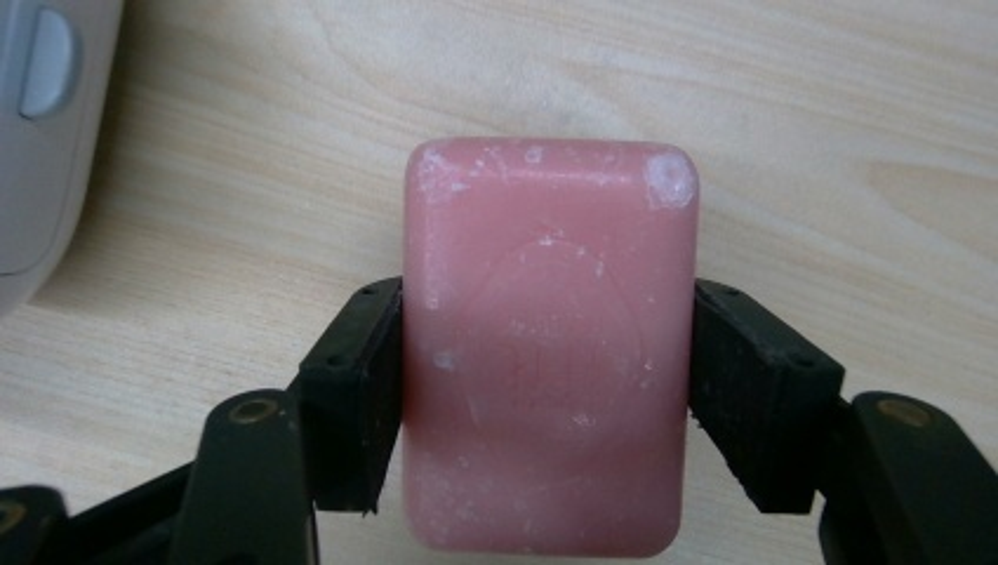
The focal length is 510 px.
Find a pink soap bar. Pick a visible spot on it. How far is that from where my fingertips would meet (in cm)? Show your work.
Where the fingertips would meet: pixel (538, 312), depth ≈ 11.2 cm
Pink soap bar: pixel (551, 220), depth ≈ 8.2 cm
Forward = object depth - fingertip depth = 8.2 - 11.2 = -3.0 cm
Right of the fingertips ≈ 0.0 cm
Down from the fingertips ≈ -1.6 cm
Straight-line distance = sqrt(forward^2 + right^2 + down^2) = sqrt((-3.0)^2 + 0.0^2 + (-1.6)^2) = 3.4 cm
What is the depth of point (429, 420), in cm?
8.5
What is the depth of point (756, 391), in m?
0.073
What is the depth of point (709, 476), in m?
0.139
